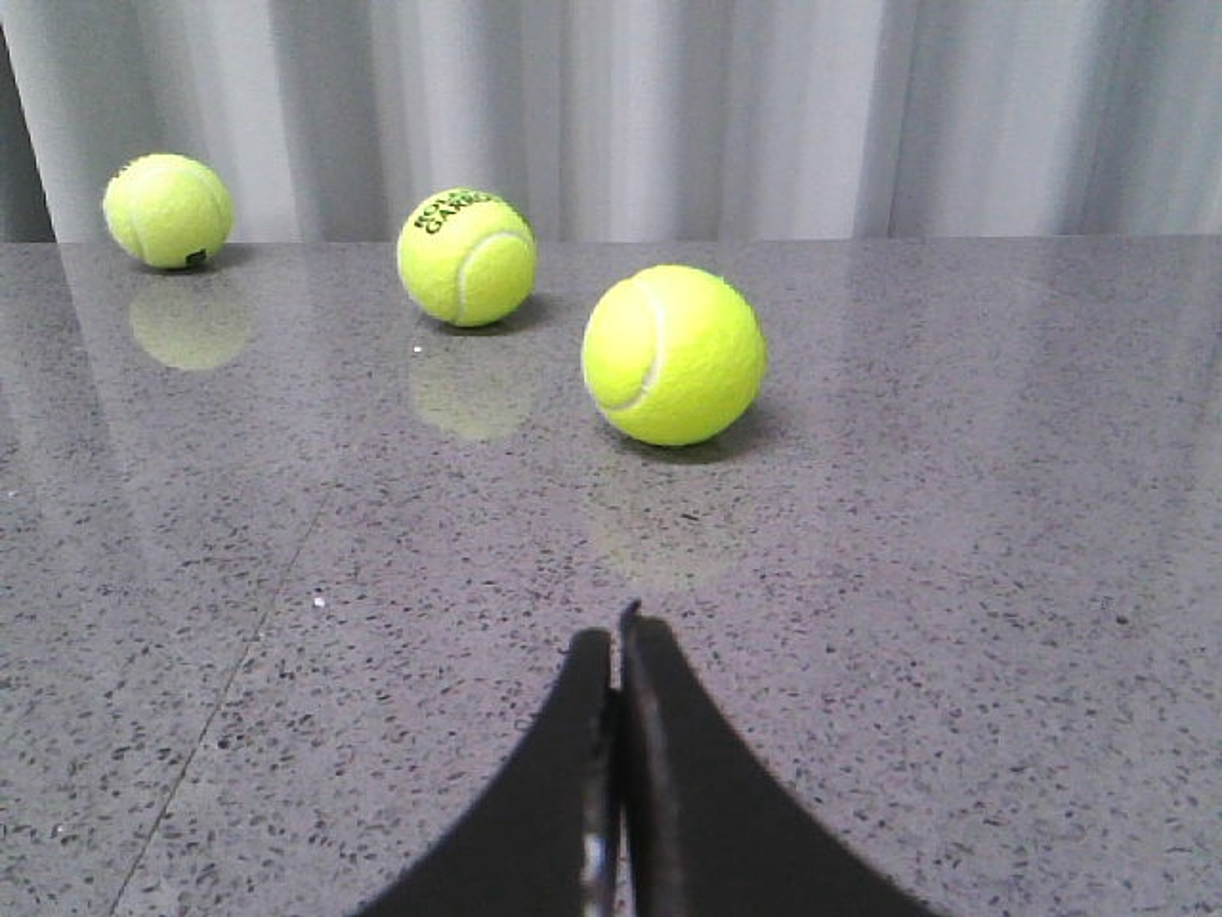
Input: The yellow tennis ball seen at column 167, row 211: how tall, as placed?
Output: around 0.058 m
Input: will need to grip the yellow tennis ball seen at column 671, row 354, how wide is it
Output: around 0.065 m
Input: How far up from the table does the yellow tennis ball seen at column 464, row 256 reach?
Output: around 0.060 m
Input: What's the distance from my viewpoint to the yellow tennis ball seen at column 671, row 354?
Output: around 0.313 m
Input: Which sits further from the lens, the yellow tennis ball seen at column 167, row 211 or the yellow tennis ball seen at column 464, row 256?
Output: the yellow tennis ball seen at column 167, row 211
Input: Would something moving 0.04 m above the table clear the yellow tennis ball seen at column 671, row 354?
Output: no
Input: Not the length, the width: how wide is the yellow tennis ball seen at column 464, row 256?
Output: around 0.065 m
